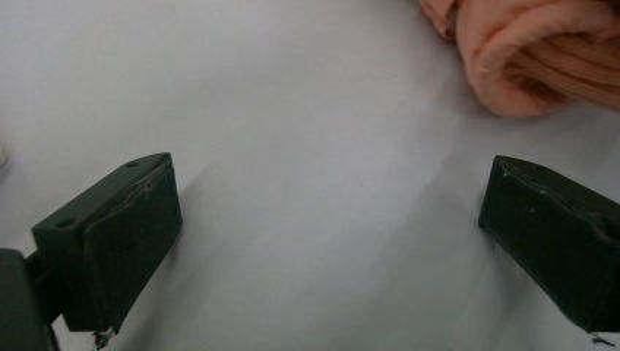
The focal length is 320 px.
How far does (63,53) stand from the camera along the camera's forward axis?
12.1 centimetres

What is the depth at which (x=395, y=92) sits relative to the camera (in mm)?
120

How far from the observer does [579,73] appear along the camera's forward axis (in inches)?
3.73

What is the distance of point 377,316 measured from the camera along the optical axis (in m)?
0.090

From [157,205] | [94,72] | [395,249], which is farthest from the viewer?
[94,72]

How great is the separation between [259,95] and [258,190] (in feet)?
0.122

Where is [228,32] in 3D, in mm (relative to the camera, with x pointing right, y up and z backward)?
(-33, 58, -128)

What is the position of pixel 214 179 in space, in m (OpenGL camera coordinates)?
(-0.031, -0.001, -0.104)

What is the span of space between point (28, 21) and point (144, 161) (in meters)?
0.102

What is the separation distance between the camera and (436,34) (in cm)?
13.3

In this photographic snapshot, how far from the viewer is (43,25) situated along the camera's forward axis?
125 millimetres

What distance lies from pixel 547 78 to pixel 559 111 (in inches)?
1.17

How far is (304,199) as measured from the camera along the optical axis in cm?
10.2

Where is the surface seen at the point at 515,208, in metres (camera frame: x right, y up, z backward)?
(0.051, -0.008, -0.079)

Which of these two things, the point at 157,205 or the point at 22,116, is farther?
the point at 22,116

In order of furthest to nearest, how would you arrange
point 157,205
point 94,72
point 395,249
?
point 94,72 > point 395,249 > point 157,205

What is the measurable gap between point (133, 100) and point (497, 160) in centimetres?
12.0

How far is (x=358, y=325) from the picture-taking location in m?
0.089

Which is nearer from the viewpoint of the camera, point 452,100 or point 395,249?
point 395,249

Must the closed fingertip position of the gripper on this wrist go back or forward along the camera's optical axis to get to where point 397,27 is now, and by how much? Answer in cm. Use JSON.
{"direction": "forward", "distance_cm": 2.0}

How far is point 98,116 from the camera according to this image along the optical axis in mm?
99

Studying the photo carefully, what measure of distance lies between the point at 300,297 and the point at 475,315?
0.171 feet

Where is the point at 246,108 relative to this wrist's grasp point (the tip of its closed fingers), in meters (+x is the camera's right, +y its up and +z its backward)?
(-0.033, 0.032, -0.001)

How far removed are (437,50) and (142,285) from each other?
0.132 metres

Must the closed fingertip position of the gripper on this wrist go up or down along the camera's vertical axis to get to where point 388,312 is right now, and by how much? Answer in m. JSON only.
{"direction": "down", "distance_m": 0.032}

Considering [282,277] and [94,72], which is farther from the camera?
[94,72]

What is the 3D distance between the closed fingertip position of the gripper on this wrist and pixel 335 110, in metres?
0.031
